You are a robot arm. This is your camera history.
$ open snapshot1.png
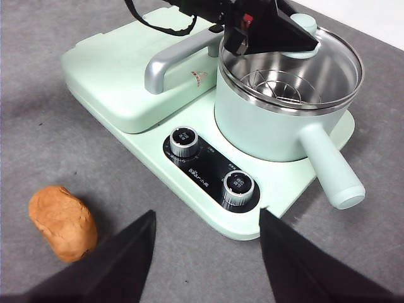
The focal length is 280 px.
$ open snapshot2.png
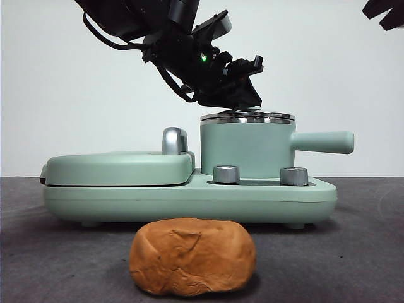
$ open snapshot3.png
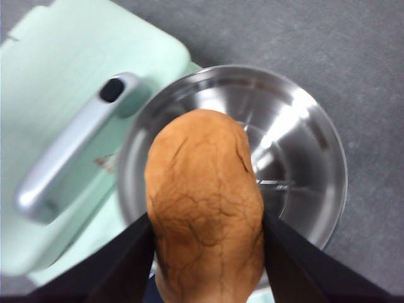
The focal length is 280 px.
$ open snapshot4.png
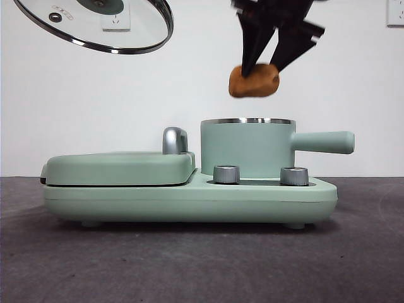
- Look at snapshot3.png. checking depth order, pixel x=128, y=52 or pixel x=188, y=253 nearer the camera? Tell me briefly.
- Comparing pixel x=128, y=52 with pixel x=188, y=253, the nearer to the camera is pixel x=188, y=253.
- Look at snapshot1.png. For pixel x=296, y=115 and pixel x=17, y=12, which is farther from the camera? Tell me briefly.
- As for pixel x=296, y=115 and pixel x=17, y=12, the farther away is pixel x=17, y=12.
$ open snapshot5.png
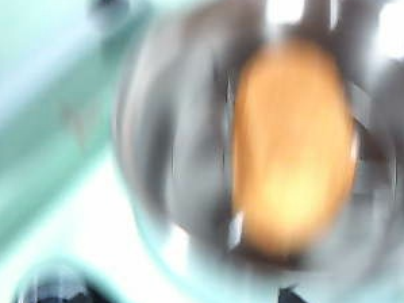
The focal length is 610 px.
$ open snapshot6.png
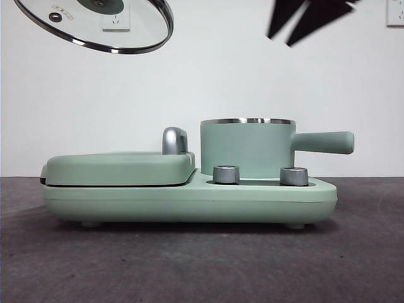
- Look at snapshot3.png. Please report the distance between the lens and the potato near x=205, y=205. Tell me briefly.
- The camera sees the potato near x=205, y=205 at a depth of 0.106 m.
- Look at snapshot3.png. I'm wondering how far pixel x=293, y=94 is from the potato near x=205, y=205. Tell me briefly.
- The 3D distance between the potato near x=205, y=205 and pixel x=293, y=94 comes to 0.132 m.
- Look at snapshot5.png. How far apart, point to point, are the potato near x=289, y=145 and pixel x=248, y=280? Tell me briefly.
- The straight-line distance between the potato near x=289, y=145 and pixel x=248, y=280 is 0.062 m.
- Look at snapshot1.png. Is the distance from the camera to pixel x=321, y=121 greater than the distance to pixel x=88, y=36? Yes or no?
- No
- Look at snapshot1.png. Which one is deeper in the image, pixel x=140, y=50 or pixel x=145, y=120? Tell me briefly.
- Looking at pixel x=145, y=120 and pixel x=140, y=50, the one further back is pixel x=140, y=50.
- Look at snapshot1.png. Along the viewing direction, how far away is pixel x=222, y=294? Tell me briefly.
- Pixel x=222, y=294 appears at a camera distance of 0.302 m.
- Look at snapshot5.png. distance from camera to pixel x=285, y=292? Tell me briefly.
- The estimated depth of pixel x=285, y=292 from the camera is 0.121 m.
